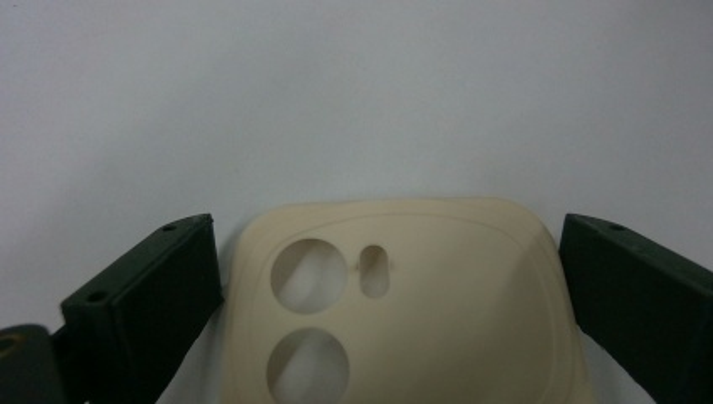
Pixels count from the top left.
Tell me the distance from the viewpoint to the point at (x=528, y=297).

8.4 centimetres

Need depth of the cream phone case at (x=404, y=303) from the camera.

8.2 centimetres

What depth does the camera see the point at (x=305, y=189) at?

10.6 centimetres

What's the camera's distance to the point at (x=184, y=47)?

12.6 centimetres

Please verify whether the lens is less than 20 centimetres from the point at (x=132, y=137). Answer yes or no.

yes

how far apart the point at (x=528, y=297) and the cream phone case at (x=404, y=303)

2.9 centimetres

